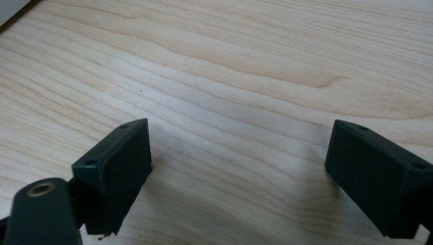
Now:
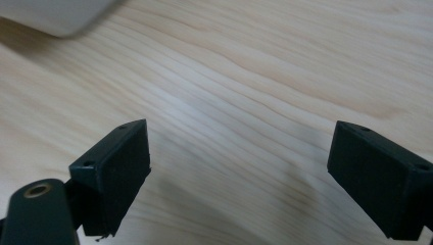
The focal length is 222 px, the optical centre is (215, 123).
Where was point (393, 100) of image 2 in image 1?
[332, 67]
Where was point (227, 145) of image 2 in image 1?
[158, 135]
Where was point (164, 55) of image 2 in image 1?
[91, 49]
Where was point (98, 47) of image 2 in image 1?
[16, 48]
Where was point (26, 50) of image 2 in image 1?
out of view
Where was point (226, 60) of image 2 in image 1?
[157, 47]
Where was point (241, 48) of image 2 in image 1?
[174, 32]
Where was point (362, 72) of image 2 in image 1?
[300, 43]
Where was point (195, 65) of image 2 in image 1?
[124, 56]
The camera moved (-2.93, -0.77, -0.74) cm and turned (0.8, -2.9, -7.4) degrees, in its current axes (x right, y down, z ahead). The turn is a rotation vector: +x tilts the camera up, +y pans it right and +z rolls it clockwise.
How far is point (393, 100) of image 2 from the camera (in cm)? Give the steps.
Match in image 1: (332, 67)
Lens distortion: small
With the camera's turn undone = (332, 67) rotated by (-0.8, 2.9, 7.4) degrees = (353, 85)
Parallax in x = 353 - 393 = -40 px
Pixels from centre = 353 - 215 = 138 px
Depth = (focal length * move right - pixels from centre * move ahead) / parallax = (222 * (-2.93) - 138 * (-0.74)) / (-40) = (-650.46 - (-102.12)) / (-40) = -548.34 / (-40) = 13.7 cm
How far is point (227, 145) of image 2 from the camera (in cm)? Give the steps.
Match in image 1: (158, 135)
Lens distortion: small
With the camera's turn undone = (158, 135) rotated by (-0.8, 2.9, 7.4) degrees = (169, 131)
Parallax in x = 169 - 227 = -58 px
Pixels from centre = 169 - 215 = -46 px
Depth = (focal length * move right - pixels from centre * move ahead) / parallax = (222 * (-2.93) - (-46) * (-0.74)) / (-58) = (-650.46 - 34.04) / (-58) = -684.5 / (-58) = 11.8 cm
